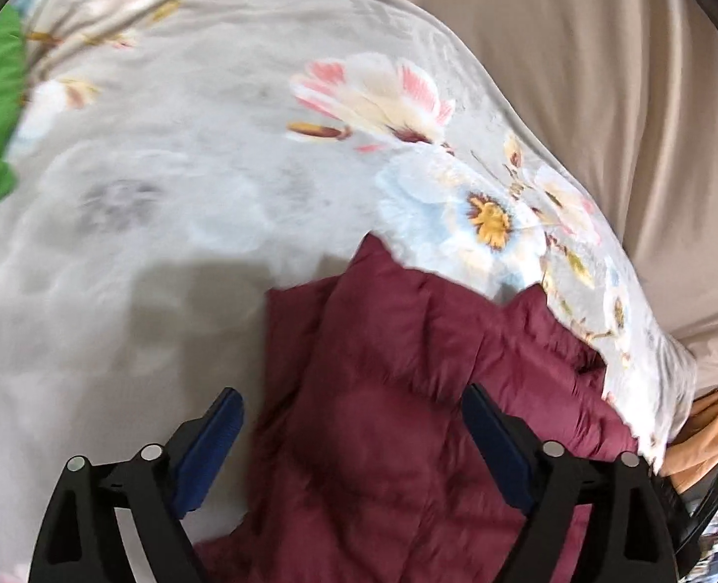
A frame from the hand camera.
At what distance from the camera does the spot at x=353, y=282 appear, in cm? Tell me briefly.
14.9 cm, roughly.
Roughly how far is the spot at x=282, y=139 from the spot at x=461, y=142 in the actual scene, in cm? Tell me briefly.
roughly 22.4 cm
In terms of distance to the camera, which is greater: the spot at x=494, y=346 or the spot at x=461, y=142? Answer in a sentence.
That would be the spot at x=461, y=142.
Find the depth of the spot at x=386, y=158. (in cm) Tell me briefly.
Roughly 26.0 cm from the viewpoint.
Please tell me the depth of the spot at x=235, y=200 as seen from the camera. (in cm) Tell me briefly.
19.1 cm, roughly.
